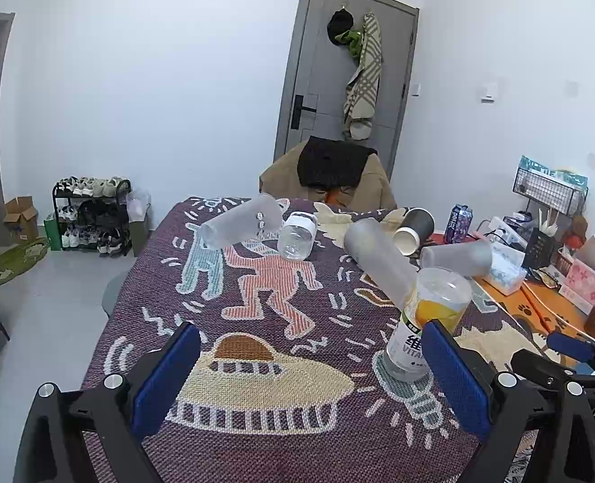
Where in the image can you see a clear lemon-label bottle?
[424,317]

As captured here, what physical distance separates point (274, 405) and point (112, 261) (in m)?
1.893

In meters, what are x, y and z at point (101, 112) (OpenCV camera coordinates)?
(-1.388, -0.906, 1.432)

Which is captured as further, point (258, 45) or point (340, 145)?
point (258, 45)

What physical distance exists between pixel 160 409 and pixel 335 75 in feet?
6.498

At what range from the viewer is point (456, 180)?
1295mm

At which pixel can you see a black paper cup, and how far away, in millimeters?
(415,229), 587 millimeters

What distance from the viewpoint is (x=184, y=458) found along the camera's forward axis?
17.0 centimetres

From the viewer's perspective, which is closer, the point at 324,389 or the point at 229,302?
the point at 324,389

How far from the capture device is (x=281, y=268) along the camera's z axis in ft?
1.574

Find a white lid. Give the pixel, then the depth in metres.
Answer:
[300,221], 0.520 metres

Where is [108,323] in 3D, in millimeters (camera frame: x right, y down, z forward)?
(-235, 99, 273)

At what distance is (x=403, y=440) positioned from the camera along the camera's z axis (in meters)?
0.210

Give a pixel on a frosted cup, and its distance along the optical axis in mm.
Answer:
(379, 259), 449 mm

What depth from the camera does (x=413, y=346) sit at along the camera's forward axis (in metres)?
0.253

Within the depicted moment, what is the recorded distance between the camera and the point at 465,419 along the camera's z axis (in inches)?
2.52

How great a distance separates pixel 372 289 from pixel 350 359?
16.8 cm

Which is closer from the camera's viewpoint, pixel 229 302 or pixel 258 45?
pixel 229 302

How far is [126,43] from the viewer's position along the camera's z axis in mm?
1248

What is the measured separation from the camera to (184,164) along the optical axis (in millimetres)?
1746

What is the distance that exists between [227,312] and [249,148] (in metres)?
1.616
